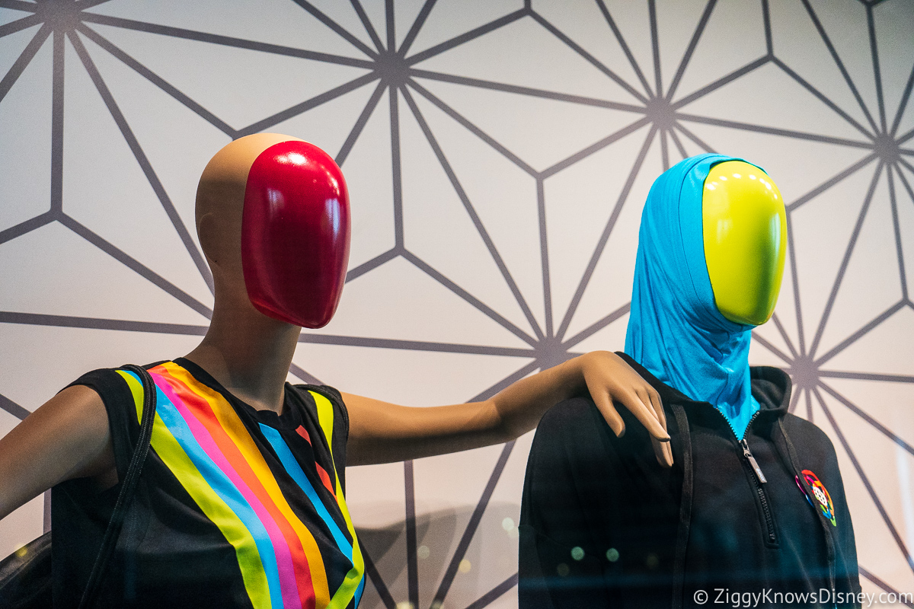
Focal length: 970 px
[request] How long do you think the red glossy face mask at (x=294, y=234) is? In cm, please.
[reply] 20.1
[request] Actual length of the yellow glossy face mask at (x=744, y=241), please. In cm, please.
[reply] 19.9
[request] Would the red glossy face mask at (x=294, y=234) go between two walls 20 centimetres apart? True or false?
[reply] true
[request] How much jaw opening does the hoodie zipper require? In cm, please.
[reply] 1.5
